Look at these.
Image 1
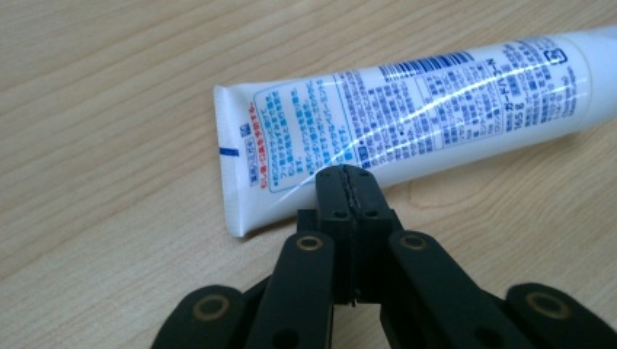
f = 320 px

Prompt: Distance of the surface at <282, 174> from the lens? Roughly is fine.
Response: I'd say 11 cm.

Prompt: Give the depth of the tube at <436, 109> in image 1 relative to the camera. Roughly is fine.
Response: That's 11 cm.

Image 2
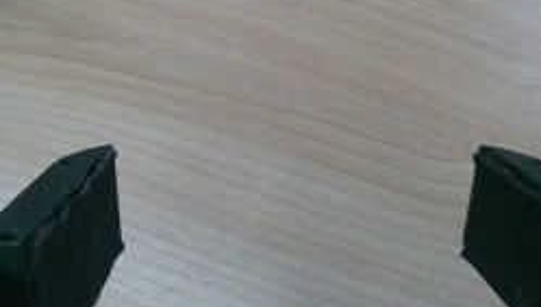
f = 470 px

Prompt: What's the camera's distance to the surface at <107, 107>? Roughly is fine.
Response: Around 18 cm.

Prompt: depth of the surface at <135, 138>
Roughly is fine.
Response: 17 cm from the camera.

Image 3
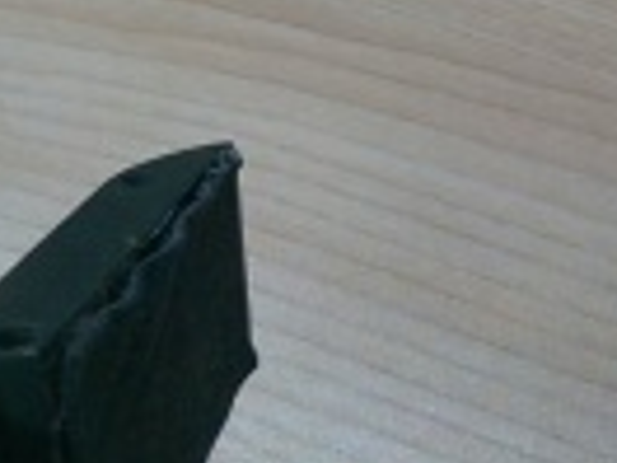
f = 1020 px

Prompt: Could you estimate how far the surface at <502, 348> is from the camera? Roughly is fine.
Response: The depth is 16 cm.

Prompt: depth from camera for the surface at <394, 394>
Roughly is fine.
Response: Around 16 cm.

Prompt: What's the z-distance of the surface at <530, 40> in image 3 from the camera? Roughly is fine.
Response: 19 cm.

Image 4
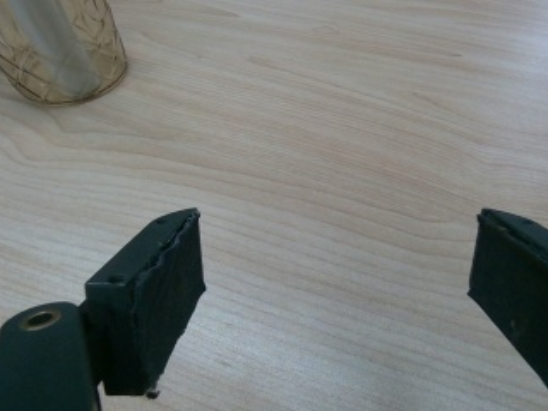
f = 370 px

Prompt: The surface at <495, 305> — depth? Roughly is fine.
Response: Roughly 8 cm.

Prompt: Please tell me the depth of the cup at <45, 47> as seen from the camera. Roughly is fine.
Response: 22 cm.

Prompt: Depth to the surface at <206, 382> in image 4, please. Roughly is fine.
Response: 14 cm or so.

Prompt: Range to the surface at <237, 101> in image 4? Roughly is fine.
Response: Maybe 24 cm.

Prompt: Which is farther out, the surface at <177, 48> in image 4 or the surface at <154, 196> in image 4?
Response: My answer is the surface at <177, 48> in image 4.

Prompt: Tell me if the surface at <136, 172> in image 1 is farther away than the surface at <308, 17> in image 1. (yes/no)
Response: No.

